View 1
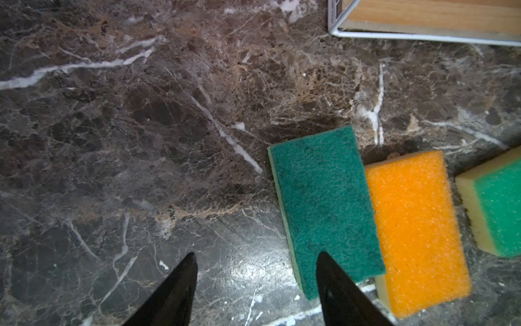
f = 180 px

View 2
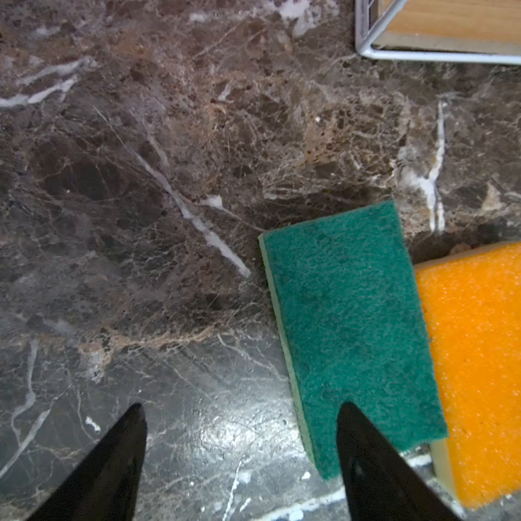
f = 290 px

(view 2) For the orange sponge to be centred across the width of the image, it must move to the left.
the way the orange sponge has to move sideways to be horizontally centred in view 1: left.
